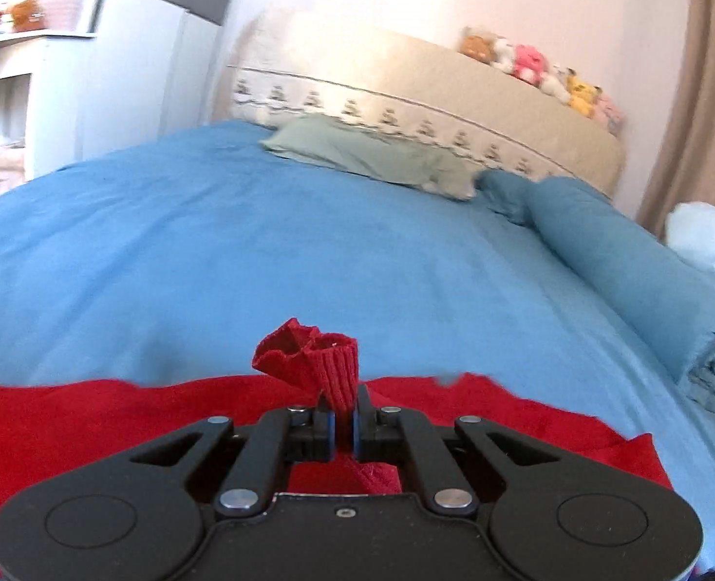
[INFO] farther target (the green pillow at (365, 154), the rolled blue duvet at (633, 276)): green pillow
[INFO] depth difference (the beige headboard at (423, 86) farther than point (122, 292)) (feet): 3.1
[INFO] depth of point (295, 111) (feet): 4.1
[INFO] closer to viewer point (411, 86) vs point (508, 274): point (508, 274)
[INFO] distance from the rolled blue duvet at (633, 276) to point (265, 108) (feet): 4.4
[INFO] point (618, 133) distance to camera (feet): 4.2
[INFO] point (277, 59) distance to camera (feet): 3.9
